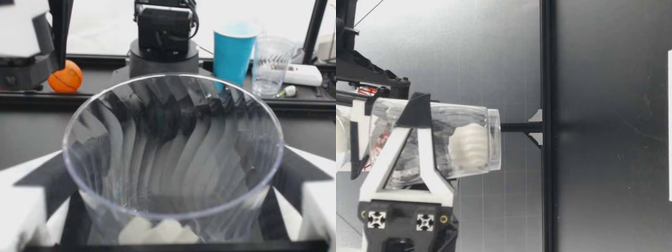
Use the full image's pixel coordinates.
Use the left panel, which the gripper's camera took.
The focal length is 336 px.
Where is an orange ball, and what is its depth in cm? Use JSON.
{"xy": [65, 76], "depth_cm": 59.9}
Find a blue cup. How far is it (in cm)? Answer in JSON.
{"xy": [233, 50], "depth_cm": 62.1}
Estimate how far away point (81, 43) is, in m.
0.824
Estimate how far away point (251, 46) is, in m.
0.629
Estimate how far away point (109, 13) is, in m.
0.825
